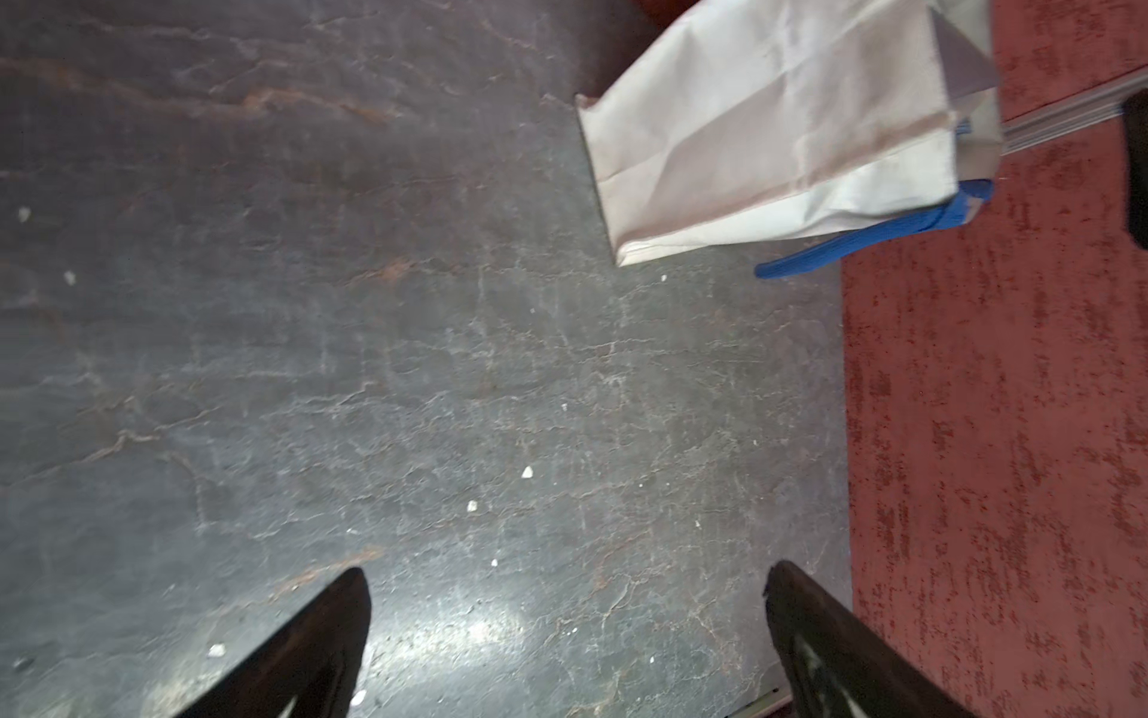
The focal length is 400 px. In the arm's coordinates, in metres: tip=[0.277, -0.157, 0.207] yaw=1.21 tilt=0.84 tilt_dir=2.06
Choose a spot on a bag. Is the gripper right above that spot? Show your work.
Bag: pixel (795, 118)
Where the gripper would land: (383, 476)
Offset right in the picture ≈ 0.206 m
Offset up in the picture ≈ 0.216 m
Picture right, in the arm's axes = (cos(yaw), sin(yaw)) = (cos(1.21), sin(1.21)) = (0.353, 0.936)
Picture up, in the arm's axes = (-sin(yaw), cos(yaw)) = (-0.936, 0.353)
Move = offset right × picture right + offset up × picture up = 0.206 × (0.353, 0.936) + 0.216 × (-0.936, 0.353) = (-0.129, 0.269) m
New position = tip + move = (0.277, -0.157) + (-0.129, 0.269) = (0.148, 0.112) m
Distance to move = √((-0.129)² + 0.269²) = 0.298 m
Lined up (within 0.02 m)? 0.298 ≥ 0.02, so no
